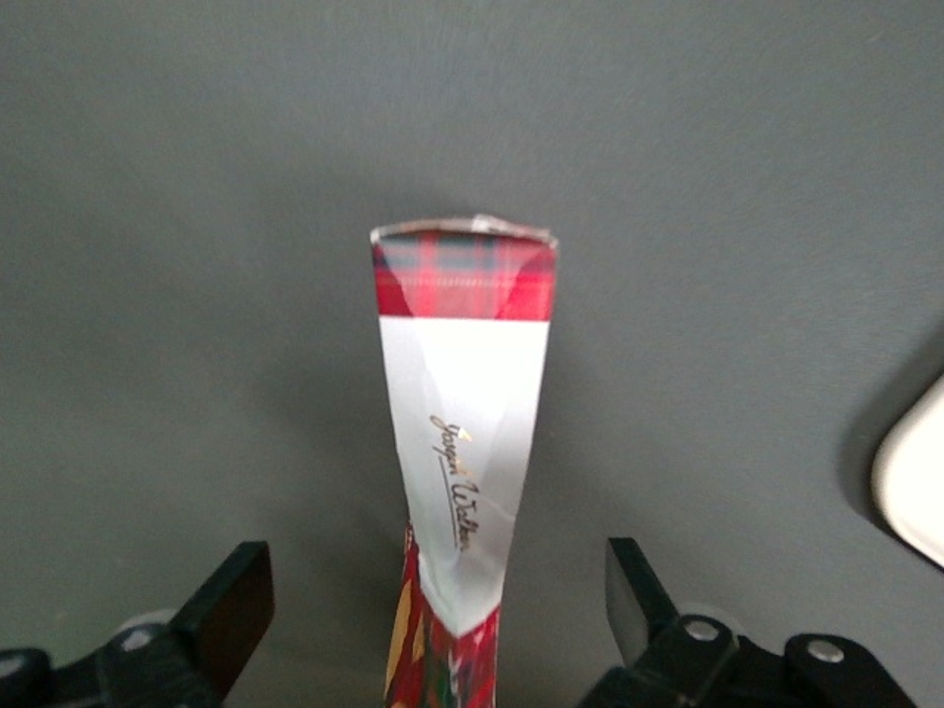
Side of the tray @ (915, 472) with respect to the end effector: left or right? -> right
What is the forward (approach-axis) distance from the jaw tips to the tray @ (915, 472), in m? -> 0.064
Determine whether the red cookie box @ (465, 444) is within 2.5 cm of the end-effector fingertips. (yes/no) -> No.
